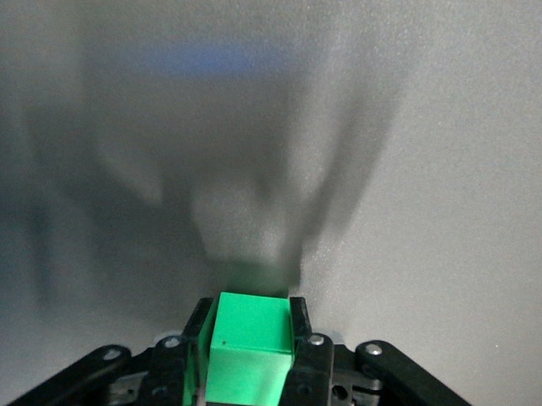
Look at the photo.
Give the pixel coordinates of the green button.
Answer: Not found
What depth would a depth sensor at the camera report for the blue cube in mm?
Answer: Not in the image
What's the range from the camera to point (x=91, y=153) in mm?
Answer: Around 136 mm
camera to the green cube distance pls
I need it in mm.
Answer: Around 133 mm
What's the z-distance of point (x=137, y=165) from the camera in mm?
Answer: Around 138 mm
